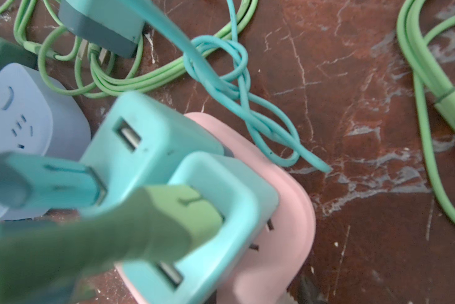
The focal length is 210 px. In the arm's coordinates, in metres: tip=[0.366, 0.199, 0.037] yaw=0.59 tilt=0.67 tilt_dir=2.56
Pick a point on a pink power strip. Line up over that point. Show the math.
Pink power strip: pixel (257, 282)
Going straight down, the gripper lands at: (252, 285)
Error right in the picture ≈ 0.003 m
Error up in the picture ≈ 0.002 m
Picture right, in the arm's axes = (cos(yaw), sin(yaw)) = (cos(0.59), sin(0.59)) = (0.831, 0.556)
Picture up, in the arm's axes = (-sin(yaw), cos(yaw)) = (-0.556, 0.831)
Move = error right * picture right + error up * picture up = 0.003 * (0.831, 0.556) + 0.002 * (-0.556, 0.831) = (0.001, 0.003) m
Target = tip + move = (0.366, 0.199) + (0.001, 0.003) = (0.367, 0.202) m
Distance to move = sqrt(0.001^2 + 0.003^2) = 0.003 m
Lined up to begin with (within 0.02 m)? 0.003 < 0.02, so yes
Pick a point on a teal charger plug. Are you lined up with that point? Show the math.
Teal charger plug: pixel (94, 15)
Going straight down, the gripper lands at: (252, 285)
Error right in the picture ≈ -0.103 m
Error up in the picture ≈ 0.146 m
Picture right, in the arm's axes = (cos(yaw), sin(yaw)) = (cos(0.59), sin(0.59)) = (0.831, 0.556)
Picture up, in the arm's axes = (-sin(yaw), cos(yaw)) = (-0.556, 0.831)
Move = error right * picture right + error up * picture up = -0.103 * (0.831, 0.556) + 0.146 * (-0.556, 0.831) = (-0.167, 0.064) m
Target = tip + move = (0.366, 0.199) + (-0.167, 0.064) = (0.199, 0.263) m
Distance to move = sqrt((-0.167)^2 + 0.064^2) = 0.179 m
Lined up (within 0.02 m)? 0.179 >= 0.02, so no
